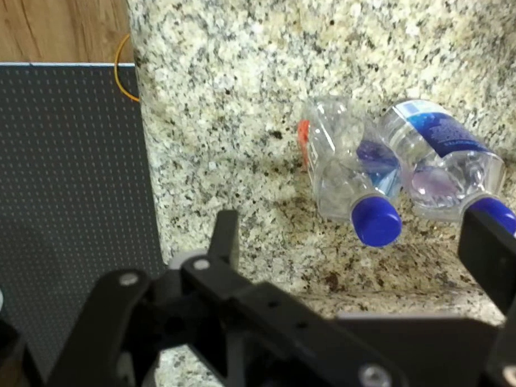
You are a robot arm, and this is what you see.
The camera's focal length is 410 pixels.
The width across the dark blue plastic cap at (373,217) works out to 2.9 centimeters.
Looking through the camera, the dark blue plastic cap at (373,217) is about 26.5 centimeters away.
